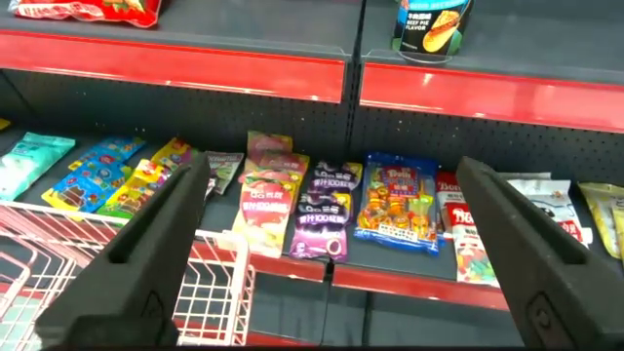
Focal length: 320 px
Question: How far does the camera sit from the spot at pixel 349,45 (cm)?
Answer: 31.0

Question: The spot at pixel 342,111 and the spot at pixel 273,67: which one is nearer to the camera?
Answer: spot at pixel 273,67

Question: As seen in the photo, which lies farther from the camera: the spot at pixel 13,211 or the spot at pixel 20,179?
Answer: spot at pixel 20,179

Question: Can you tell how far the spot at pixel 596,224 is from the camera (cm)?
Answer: 66.4

